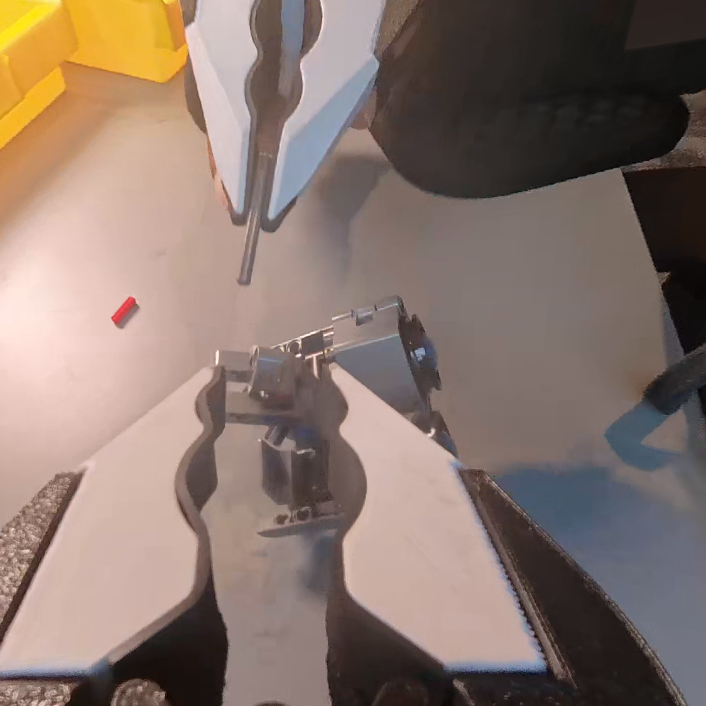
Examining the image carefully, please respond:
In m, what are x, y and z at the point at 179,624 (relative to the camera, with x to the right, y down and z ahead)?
(-0.023, 0.037, 0.061)

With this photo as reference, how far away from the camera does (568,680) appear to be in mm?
61

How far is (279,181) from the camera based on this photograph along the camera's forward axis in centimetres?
16.3

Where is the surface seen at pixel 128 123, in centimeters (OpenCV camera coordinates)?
(-15.1, -14.8, 34.1)

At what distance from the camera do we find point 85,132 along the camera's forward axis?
33.2 cm

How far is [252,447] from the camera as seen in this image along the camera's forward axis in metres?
0.206

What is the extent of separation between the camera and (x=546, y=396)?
0.769ft

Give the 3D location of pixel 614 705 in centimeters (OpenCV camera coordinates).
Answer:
(3.0, 4.2, 5.9)

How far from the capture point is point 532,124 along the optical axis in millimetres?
317

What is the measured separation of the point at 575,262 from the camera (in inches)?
11.27

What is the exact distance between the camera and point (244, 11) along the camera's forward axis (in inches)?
6.93

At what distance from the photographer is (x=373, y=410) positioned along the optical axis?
114 millimetres
